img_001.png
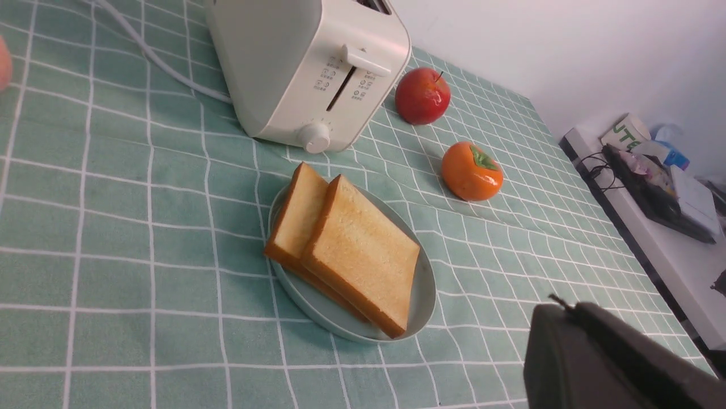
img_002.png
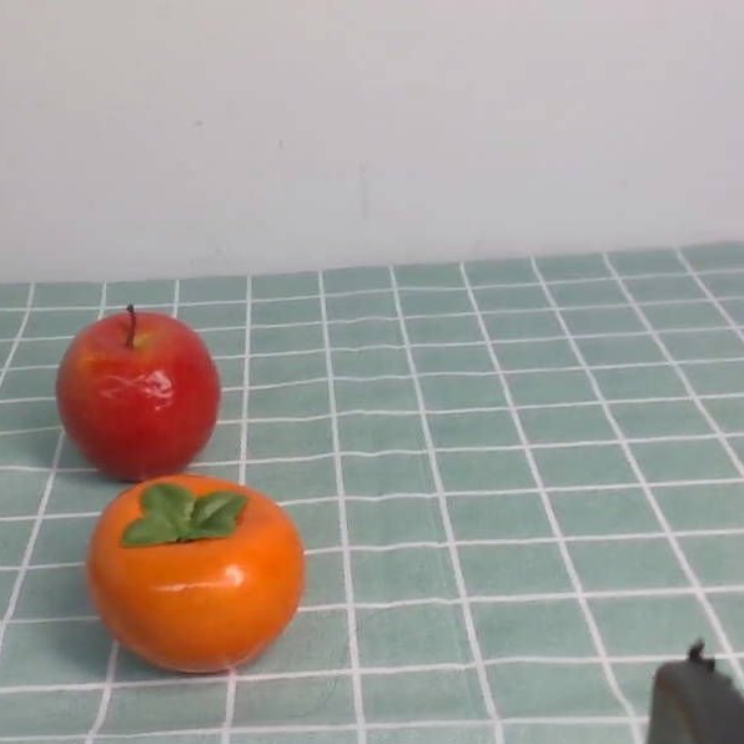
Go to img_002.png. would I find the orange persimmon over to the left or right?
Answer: Left.
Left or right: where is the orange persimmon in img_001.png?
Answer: Right.
